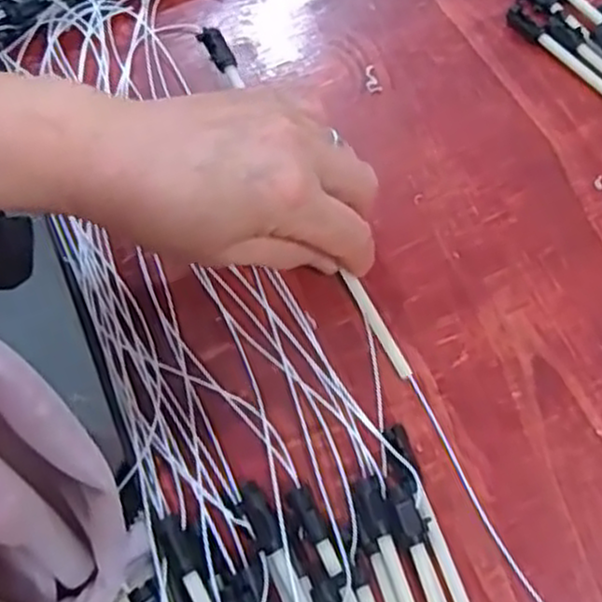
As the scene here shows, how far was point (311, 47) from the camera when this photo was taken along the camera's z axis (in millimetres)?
411

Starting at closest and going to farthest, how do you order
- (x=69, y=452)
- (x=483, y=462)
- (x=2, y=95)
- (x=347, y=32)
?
1. (x=69, y=452)
2. (x=2, y=95)
3. (x=483, y=462)
4. (x=347, y=32)

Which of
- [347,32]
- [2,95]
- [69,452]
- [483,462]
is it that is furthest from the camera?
[347,32]

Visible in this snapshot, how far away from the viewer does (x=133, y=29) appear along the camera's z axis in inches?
16.61

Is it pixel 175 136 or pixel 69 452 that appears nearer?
pixel 69 452

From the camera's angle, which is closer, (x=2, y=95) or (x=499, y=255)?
(x=2, y=95)

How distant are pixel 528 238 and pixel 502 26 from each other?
0.133 m

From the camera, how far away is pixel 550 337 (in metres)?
0.342

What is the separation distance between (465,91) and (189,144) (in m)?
0.174

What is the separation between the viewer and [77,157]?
0.913 feet

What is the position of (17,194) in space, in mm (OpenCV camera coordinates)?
(-107, -42, 289)

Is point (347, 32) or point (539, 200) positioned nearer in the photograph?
point (539, 200)

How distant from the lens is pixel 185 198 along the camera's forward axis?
28.4 cm

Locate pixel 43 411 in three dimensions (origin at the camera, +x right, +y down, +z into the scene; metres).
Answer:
(-0.072, 0.030, 0.223)

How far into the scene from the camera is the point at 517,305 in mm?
349

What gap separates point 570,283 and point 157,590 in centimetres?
22.3

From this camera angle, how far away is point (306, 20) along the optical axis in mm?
415

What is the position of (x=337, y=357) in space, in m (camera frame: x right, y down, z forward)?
(0.018, 0.025, 0.352)

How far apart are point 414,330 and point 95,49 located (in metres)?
0.241

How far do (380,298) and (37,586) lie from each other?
0.588 feet

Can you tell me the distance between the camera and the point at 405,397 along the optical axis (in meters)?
0.342

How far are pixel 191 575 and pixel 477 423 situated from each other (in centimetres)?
13.3

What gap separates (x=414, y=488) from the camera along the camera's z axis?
0.315 meters
